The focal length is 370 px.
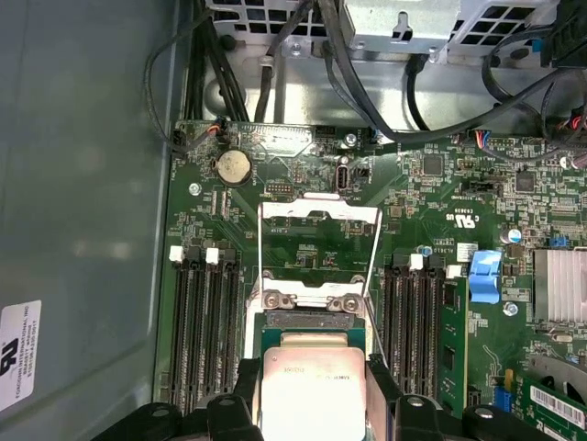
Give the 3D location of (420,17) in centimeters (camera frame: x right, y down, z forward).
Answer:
(5.3, -8.5, 14.8)

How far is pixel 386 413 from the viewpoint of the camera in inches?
4.40

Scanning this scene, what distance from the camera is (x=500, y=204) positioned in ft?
0.733

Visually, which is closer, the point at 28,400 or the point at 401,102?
the point at 28,400

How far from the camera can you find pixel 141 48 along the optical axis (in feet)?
0.592

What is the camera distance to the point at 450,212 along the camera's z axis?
223 mm

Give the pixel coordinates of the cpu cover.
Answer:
(319, 205)

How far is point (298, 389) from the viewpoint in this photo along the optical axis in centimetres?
14.5

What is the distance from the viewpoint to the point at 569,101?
23.1cm

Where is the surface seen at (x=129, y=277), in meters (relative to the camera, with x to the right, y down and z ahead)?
(-0.081, 0.027, 0.182)

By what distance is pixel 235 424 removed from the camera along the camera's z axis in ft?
0.305

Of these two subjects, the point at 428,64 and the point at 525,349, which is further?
the point at 428,64

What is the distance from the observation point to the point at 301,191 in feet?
0.735

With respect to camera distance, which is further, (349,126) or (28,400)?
(349,126)

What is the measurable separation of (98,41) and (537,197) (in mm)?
249

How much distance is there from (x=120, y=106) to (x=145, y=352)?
0.132 metres

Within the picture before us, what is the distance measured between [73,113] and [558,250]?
257 millimetres

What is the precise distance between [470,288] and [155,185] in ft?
0.637
